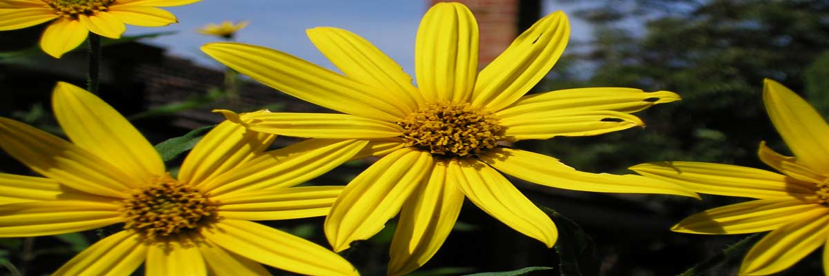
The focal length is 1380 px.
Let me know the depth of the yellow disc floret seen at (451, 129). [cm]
25.0 centimetres
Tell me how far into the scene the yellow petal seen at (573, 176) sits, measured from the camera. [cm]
23.3 centimetres
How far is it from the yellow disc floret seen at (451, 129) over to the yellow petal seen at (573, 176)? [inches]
1.1 inches
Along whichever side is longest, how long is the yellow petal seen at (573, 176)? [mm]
37 millimetres
